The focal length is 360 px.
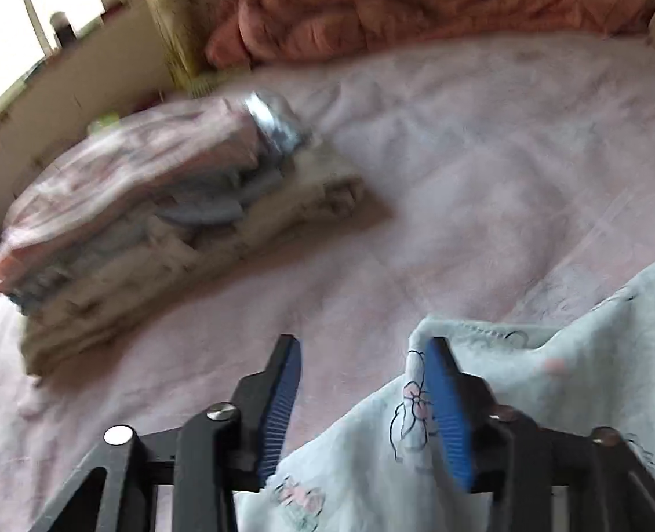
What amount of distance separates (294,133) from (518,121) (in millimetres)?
213

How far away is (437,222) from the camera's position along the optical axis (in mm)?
232

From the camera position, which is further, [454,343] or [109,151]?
[109,151]

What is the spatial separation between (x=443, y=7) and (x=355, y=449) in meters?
0.758

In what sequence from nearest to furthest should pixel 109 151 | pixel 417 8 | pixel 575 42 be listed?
pixel 109 151 → pixel 575 42 → pixel 417 8

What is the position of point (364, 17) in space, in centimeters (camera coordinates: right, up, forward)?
(6.3, 48.4, 57.1)

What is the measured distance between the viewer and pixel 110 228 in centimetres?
23.8

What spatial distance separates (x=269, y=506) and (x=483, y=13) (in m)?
0.775

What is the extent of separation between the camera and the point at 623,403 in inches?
3.80

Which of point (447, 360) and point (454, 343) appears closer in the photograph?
point (447, 360)

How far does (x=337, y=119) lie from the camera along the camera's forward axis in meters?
0.385

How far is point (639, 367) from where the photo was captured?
0.101 metres

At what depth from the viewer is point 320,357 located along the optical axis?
0.188 m

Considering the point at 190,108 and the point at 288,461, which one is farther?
the point at 190,108

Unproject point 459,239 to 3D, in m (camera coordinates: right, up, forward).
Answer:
(0.084, 0.016, 0.214)

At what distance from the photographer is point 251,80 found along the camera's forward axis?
2.203 ft

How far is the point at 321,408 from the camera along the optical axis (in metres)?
0.168

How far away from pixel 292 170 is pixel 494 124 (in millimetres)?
198

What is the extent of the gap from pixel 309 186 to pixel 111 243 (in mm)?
160

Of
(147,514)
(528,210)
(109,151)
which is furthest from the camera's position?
(109,151)

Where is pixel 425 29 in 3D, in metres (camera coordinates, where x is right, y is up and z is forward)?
(0.177, 0.448, 0.548)

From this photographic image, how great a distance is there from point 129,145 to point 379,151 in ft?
0.742

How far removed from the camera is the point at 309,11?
1.938ft
